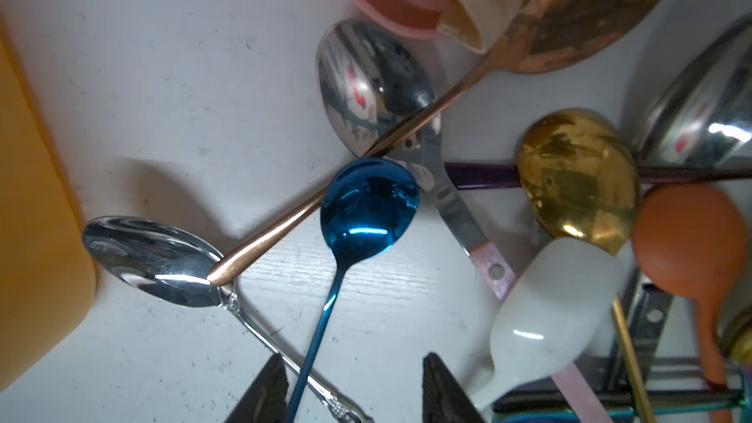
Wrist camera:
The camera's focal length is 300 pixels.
Compared with the jaws, the copper spoon at pixel (603, 2) is off to the right.
In camera coordinates, the blue spoon at pixel (368, 208) has a depth of 0.108 m.
Ignoring sideways offset, the copper spoon at pixel (603, 2) is ahead of the fingertips along the gripper's axis by 0.043 m.
According to the wrist camera, the copper spoon at pixel (603, 2) sits relative to the claw's center line at 0.098 m up.
Relative to the jaws, the side-to-side position of the blue spoon at pixel (368, 208) is 0.007 m right.
